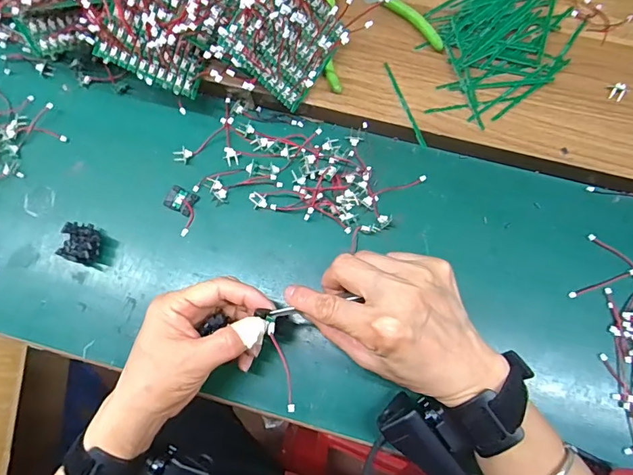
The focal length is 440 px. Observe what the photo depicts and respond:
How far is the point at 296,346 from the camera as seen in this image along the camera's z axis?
1.192ft

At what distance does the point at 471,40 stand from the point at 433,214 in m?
0.156

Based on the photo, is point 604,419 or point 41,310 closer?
point 604,419

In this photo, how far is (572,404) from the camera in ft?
1.102

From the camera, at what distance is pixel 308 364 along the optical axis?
357 millimetres

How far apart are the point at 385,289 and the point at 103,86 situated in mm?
351

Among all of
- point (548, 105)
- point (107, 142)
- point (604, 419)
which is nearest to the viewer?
point (604, 419)

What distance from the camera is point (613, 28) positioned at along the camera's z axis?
1.246 feet

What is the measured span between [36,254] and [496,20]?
0.457 metres

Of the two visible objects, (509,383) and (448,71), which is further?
(448,71)

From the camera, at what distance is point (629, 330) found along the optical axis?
1.118 feet

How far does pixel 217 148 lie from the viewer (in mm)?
405

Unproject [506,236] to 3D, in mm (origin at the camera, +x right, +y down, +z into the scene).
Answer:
(162, -1, 370)

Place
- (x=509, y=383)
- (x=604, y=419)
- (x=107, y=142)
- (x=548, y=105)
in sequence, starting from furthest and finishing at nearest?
(x=107, y=142) > (x=548, y=105) > (x=604, y=419) > (x=509, y=383)

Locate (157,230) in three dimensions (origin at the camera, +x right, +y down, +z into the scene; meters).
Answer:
(-0.139, -0.006, 0.390)

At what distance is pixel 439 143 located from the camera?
0.371 m

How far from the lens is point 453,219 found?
378 mm

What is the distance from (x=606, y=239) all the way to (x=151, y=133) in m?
0.413

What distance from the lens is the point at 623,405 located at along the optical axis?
1.092 ft

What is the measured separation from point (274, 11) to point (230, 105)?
0.102 metres

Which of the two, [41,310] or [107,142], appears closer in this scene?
[41,310]

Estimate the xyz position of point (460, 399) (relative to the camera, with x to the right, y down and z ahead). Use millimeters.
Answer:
(91, 101, 272)

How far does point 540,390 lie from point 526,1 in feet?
1.101
